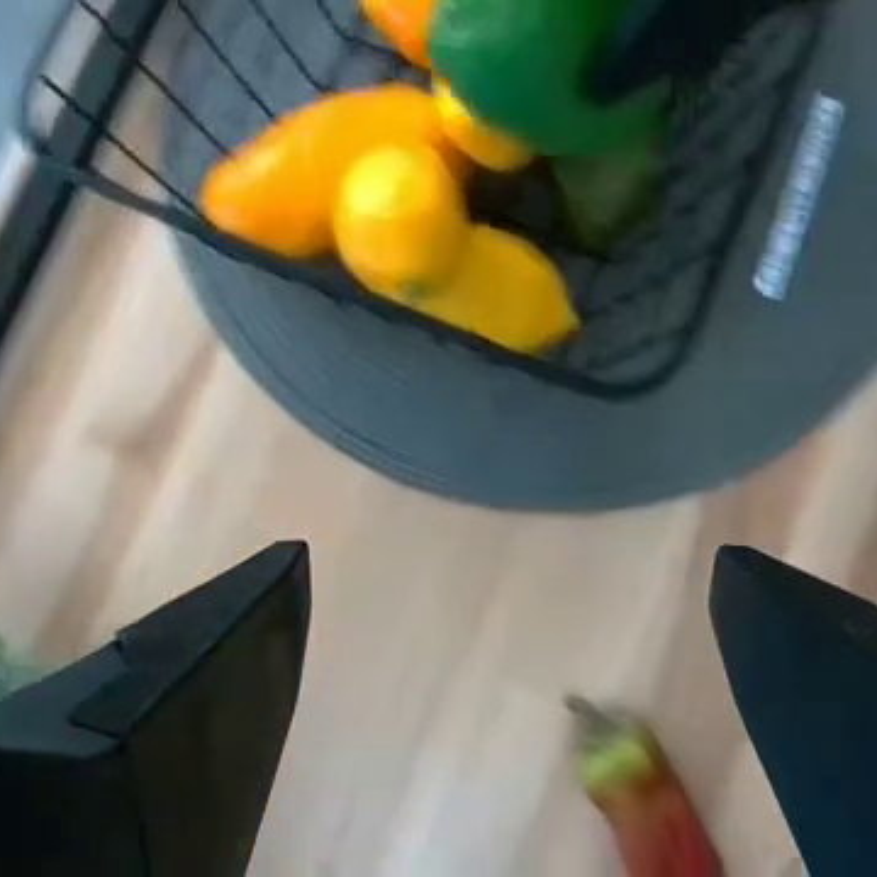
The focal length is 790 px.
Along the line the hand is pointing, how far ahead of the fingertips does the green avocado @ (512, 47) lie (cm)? Measured along the approach axis, the fingertips are short of the green avocado @ (512, 47) by 17.9 centimeters.
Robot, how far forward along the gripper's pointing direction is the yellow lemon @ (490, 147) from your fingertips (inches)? Depth-wise, along the approach, the yellow lemon @ (490, 147) lies in front of the fingers by 8.8 inches.
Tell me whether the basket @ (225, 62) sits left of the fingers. Yep.
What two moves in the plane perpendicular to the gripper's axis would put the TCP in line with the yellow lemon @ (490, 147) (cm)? To line the gripper up with the yellow lemon @ (490, 147) in its own frame, it should move 0.2 centimeters to the right and 6.0 centimeters up.
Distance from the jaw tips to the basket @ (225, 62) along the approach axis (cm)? The forward distance from the fingertips along the approach axis to the basket @ (225, 62) is 31.1 centimeters.
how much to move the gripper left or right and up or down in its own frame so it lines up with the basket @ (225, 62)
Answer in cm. The alignment correction needed for the basket @ (225, 62) in gripper coordinates is 12.0 centimeters to the left and 9.9 centimeters up.
